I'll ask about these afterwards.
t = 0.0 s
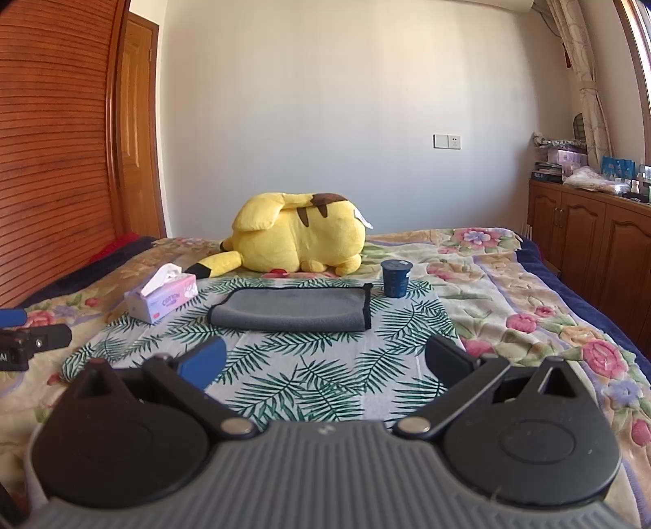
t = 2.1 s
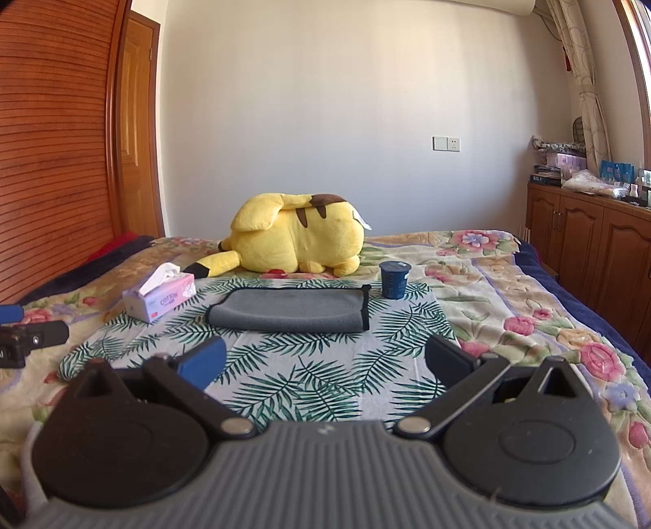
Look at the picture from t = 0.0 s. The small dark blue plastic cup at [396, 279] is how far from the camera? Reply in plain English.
Roughly 583 millimeters.
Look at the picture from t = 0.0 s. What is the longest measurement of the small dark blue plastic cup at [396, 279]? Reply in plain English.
78 millimeters.
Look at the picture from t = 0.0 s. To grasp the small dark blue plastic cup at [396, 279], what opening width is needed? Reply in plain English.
About 53 millimeters across.
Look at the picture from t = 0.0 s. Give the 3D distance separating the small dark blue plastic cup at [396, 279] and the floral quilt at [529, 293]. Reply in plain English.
~351 millimeters
